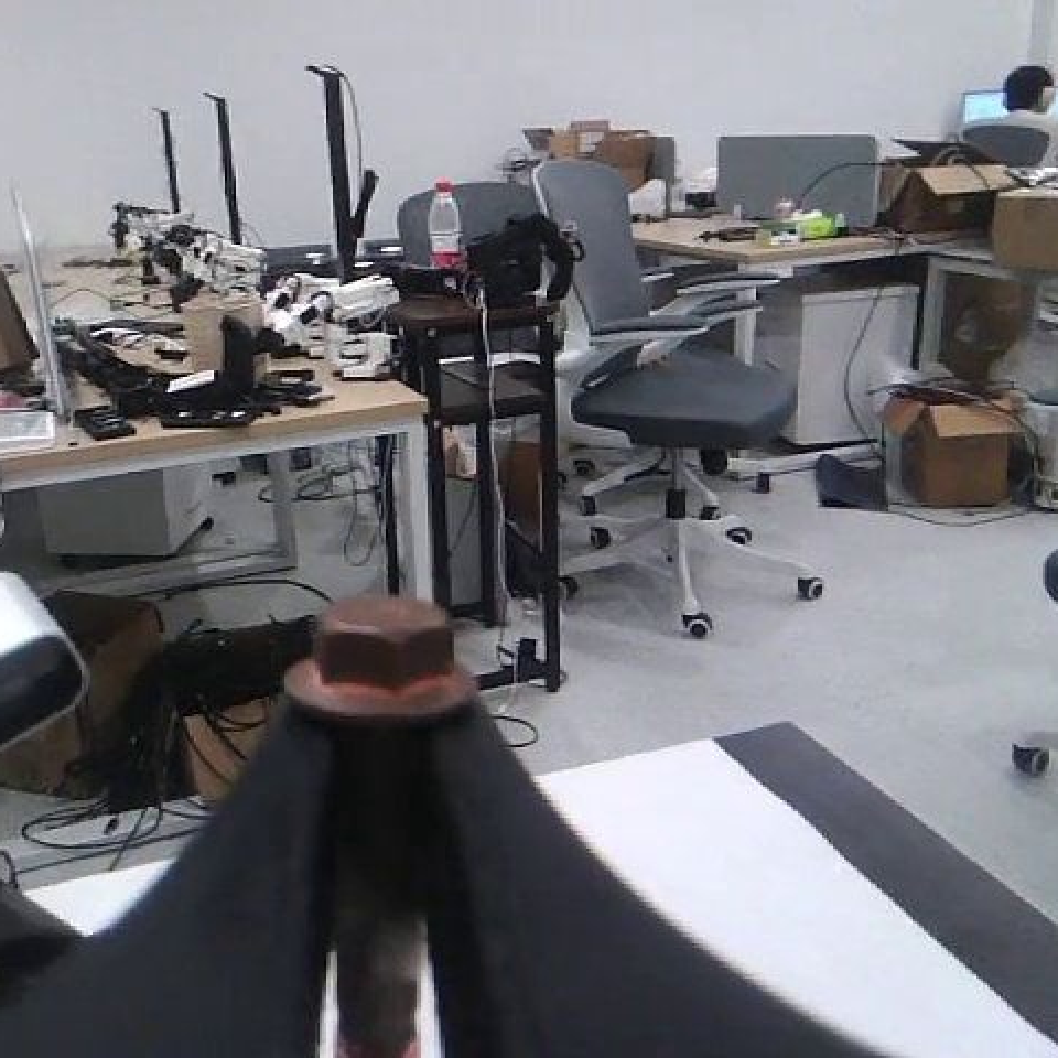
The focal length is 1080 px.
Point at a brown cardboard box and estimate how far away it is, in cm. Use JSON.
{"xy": [1039, 219], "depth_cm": 293.0}
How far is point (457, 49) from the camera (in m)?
4.144
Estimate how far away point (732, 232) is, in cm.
358.4
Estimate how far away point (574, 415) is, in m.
2.547
